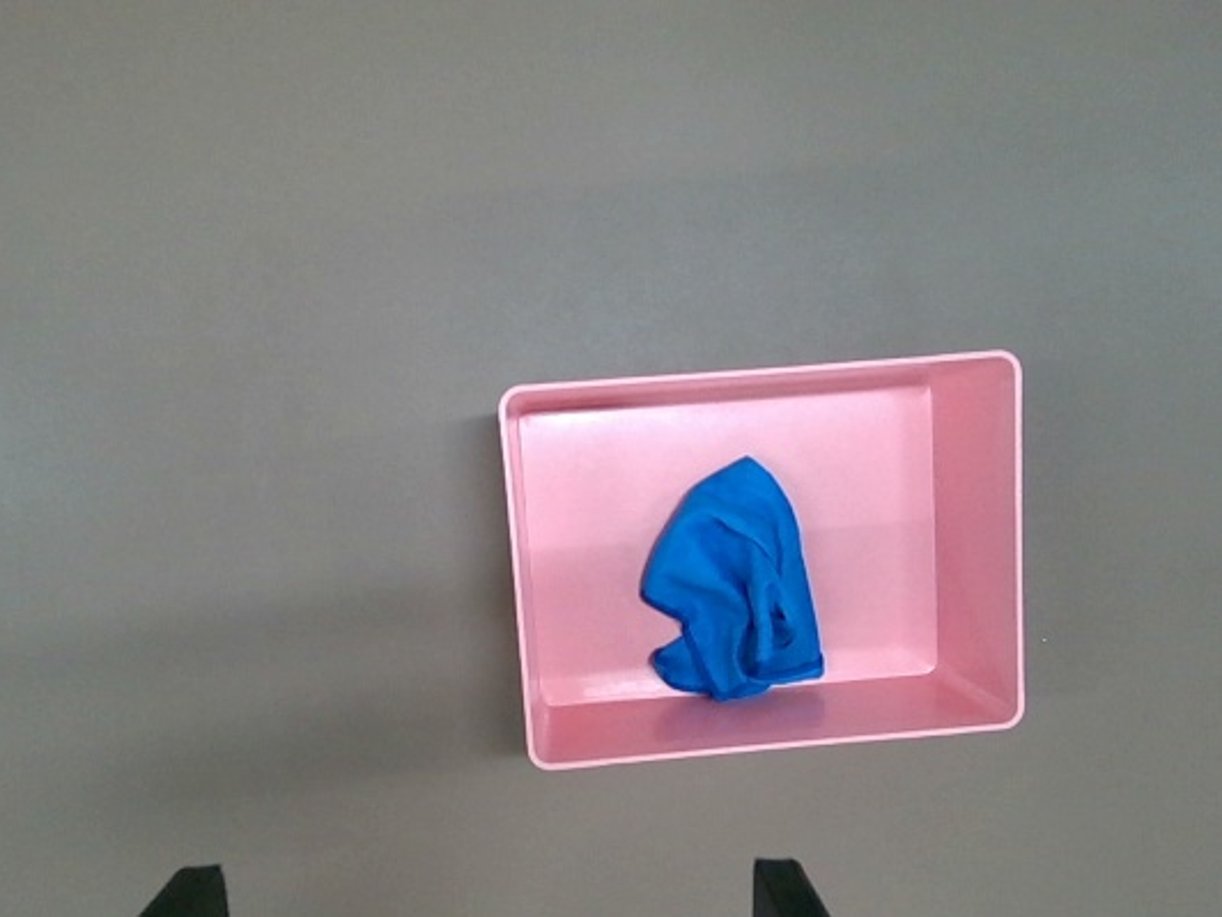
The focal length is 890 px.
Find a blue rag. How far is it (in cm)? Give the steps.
Location: (724, 568)
Opposite edges: (703, 482), (745, 696)
Size in pixels = √((745 − 703)² + (696 − 482)²) = 218 px
Real size ≈ 15.6 cm
Depth = focal length × real size / size in pixels = 890 × 15.6 / 218 = 63.7 cm
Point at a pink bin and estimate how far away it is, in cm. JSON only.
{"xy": [894, 453], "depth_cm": 64.5}
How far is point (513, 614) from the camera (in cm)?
65.3
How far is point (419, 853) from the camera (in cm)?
67.6
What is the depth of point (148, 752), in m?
0.659
